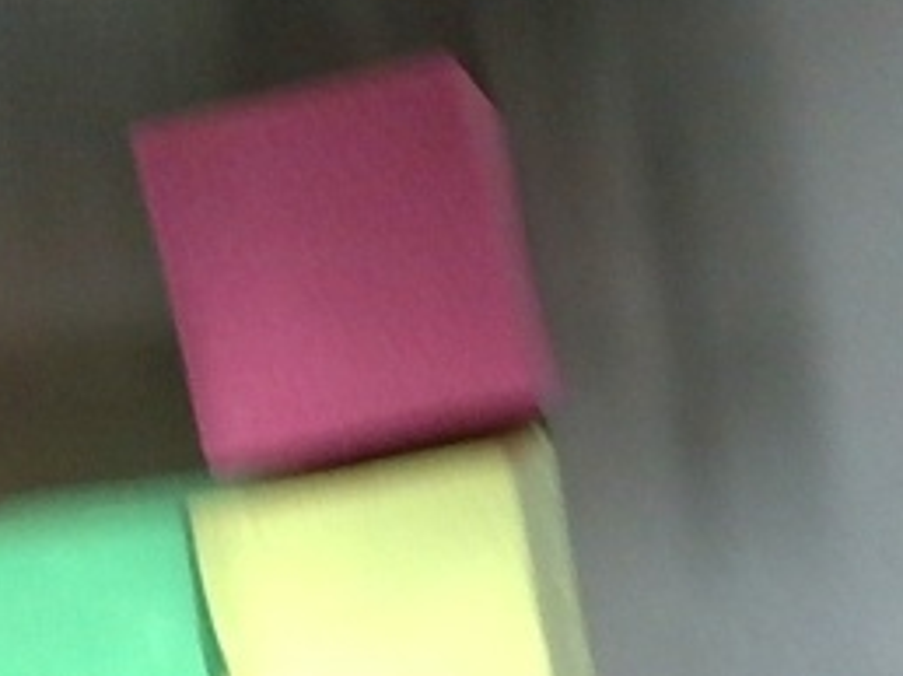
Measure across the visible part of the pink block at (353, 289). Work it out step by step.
Actual size: about 6.4 cm
Edge pixels: (306, 84), (390, 449)
Size in the image = sqrt((390 - 306)^2 + (449 - 84)^2) = 375 px
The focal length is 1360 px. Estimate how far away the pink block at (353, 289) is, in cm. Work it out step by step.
Distance from the camera = focal length * actual size / size in the image = 1360 * 6.4 / 375 = 23.2 cm
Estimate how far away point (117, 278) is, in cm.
29.3
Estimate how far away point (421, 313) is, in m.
0.232
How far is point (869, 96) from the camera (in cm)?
28.2
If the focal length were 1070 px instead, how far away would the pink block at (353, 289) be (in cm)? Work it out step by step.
Distance from the camera = focal length * actual size / size in the image = 1070 * 6.4 / 375 = 18.3 cm
